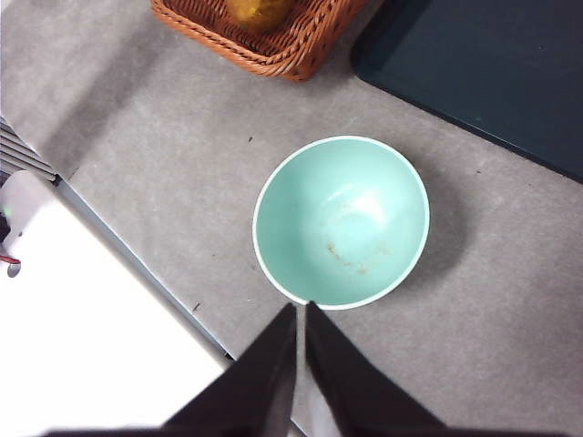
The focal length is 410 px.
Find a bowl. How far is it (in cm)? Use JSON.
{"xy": [341, 218], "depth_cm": 32.8}
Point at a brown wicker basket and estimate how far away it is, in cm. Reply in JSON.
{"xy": [290, 52], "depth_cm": 31.4}
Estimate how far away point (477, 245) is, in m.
0.289
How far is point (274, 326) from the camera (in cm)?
10.4
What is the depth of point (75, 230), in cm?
42.3
